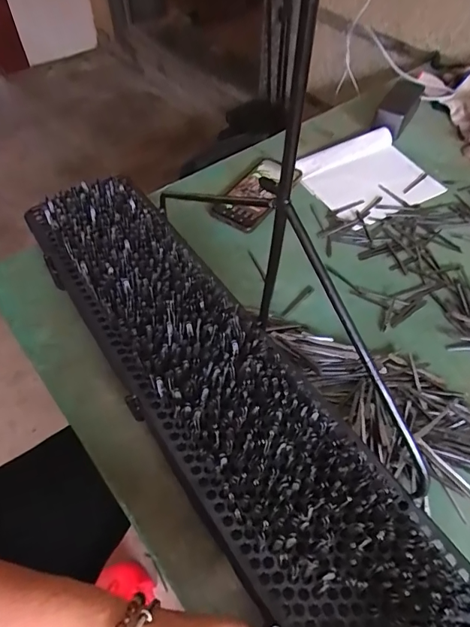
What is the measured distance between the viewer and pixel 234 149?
73.3 cm

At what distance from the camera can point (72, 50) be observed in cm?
221.0

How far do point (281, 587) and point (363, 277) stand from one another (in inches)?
15.48

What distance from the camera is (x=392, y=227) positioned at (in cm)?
64.1

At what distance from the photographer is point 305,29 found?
3.774ft

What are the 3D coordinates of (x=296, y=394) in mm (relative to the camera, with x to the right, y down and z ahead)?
(56, 72, 382)

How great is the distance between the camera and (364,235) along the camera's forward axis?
631 millimetres

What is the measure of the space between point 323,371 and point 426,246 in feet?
0.901

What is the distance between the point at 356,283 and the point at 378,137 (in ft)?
1.137

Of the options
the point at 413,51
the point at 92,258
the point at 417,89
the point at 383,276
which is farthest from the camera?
the point at 413,51

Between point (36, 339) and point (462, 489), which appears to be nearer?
point (462, 489)

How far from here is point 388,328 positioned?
525mm

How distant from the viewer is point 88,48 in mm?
2298

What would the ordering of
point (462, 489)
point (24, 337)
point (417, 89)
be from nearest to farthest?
point (462, 489) → point (24, 337) → point (417, 89)

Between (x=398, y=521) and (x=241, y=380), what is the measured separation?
0.553 feet

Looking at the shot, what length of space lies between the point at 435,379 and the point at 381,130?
0.492 m

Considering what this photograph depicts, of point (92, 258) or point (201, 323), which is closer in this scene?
point (201, 323)

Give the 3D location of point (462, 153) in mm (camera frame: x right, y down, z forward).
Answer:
(405, -285, 761)

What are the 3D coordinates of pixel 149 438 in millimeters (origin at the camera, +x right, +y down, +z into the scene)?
(-89, 129, 440)

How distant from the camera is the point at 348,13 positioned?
44.04 inches

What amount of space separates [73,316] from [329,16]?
109.2 cm

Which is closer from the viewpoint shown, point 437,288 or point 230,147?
point 437,288

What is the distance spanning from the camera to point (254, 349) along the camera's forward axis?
1.340ft
